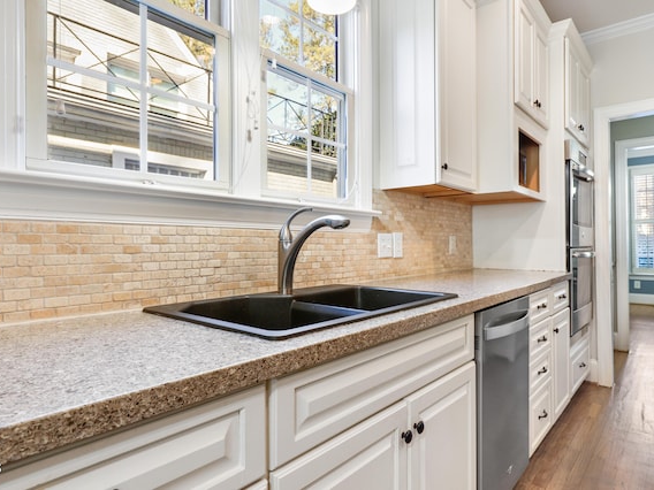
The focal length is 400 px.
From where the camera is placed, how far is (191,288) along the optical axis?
1.27 metres

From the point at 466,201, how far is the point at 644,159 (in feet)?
19.9

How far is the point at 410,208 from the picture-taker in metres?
2.24

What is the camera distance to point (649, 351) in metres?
3.95

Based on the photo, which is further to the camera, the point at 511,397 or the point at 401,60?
the point at 401,60

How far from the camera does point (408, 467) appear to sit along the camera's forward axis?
3.48ft

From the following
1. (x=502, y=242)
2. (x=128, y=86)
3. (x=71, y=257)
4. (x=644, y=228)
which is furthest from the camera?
(x=644, y=228)

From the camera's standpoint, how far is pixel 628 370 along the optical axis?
3386 millimetres

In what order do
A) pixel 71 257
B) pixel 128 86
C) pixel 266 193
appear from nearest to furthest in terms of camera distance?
pixel 71 257, pixel 128 86, pixel 266 193

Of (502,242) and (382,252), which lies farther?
(502,242)

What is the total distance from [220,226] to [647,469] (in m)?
2.25

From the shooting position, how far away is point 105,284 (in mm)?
1089

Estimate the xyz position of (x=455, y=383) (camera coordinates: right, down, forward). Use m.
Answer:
(0.40, 0.43, 1.26)

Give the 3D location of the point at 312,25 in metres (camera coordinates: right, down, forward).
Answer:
(-0.06, -0.99, 1.83)

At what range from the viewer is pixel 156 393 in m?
0.55

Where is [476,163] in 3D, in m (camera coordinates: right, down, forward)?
(0.85, -0.46, 2.30)

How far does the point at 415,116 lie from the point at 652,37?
2523 millimetres

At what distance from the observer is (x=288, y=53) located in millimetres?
1711

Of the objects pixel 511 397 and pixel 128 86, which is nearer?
pixel 128 86

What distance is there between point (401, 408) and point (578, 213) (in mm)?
2448

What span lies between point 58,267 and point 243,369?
658 millimetres

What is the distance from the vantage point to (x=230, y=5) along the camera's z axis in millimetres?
1465

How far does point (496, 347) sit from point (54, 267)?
1.42m
